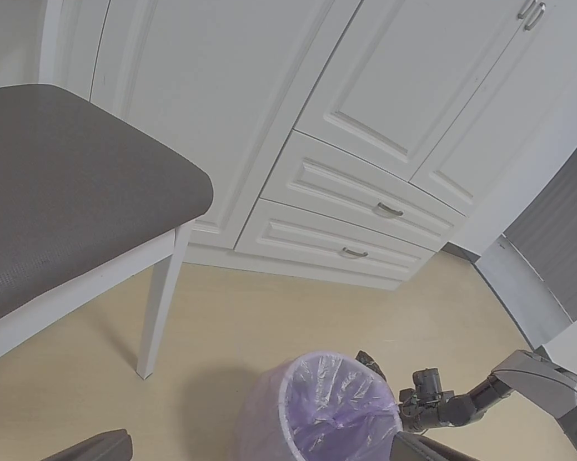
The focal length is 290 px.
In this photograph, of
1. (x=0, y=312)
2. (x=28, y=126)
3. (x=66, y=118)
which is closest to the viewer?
(x=0, y=312)

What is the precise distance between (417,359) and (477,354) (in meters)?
0.561

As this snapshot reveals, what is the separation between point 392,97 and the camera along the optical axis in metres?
0.643

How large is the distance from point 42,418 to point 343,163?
835 millimetres

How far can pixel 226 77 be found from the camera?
1.697 ft

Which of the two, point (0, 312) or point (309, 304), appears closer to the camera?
point (0, 312)

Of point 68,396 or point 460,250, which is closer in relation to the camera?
point 68,396

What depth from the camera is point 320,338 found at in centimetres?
80.5

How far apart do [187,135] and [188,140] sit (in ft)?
0.034

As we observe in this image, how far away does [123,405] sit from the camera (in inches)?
16.17

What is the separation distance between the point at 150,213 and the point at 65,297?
0.315ft

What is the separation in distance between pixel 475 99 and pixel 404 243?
0.520 meters

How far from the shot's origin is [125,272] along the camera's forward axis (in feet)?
0.813

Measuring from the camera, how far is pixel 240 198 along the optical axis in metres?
0.699

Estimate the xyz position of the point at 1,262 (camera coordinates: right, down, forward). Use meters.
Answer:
(-0.157, 0.009, 0.114)

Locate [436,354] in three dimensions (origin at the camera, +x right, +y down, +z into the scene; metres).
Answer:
(0.621, 0.477, 1.040)

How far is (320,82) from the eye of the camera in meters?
0.577

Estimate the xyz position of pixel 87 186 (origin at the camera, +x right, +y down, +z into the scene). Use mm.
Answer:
(-152, -40, 193)

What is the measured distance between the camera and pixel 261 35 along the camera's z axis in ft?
1.599

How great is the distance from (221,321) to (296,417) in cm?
35.6

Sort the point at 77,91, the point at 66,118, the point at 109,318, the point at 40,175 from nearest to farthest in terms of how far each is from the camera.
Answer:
the point at 40,175, the point at 66,118, the point at 77,91, the point at 109,318

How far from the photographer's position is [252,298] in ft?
2.653

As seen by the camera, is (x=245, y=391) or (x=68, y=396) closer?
(x=68, y=396)
